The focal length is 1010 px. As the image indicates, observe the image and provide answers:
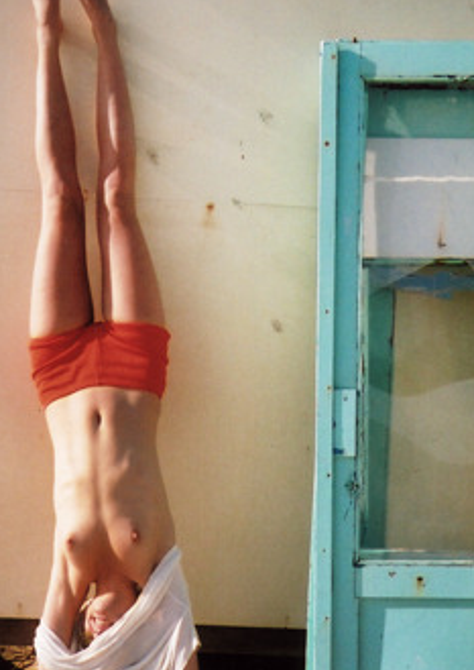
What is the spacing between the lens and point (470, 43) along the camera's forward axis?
11.1 feet

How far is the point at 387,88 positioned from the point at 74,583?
2.02 metres

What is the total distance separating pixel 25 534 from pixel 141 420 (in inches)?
29.4

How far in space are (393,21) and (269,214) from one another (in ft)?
2.67

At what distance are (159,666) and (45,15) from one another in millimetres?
2305

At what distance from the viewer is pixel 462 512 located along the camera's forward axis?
140 inches

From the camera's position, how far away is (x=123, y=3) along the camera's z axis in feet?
12.1

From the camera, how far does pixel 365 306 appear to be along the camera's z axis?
135 inches

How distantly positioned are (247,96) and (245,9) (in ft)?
1.00

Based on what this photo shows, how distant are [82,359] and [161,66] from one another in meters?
1.10

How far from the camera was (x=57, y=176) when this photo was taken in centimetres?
366

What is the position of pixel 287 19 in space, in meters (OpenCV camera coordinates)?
(0.18, -1.13, 3.66)

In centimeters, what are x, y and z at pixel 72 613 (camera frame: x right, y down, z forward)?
(-58, 98, 355)

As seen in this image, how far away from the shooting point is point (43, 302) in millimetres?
3669

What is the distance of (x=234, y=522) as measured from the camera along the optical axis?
390cm

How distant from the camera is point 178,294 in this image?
381cm

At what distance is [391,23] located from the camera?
3.63 metres

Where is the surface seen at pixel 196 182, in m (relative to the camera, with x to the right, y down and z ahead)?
(-0.15, -0.56, 3.75)
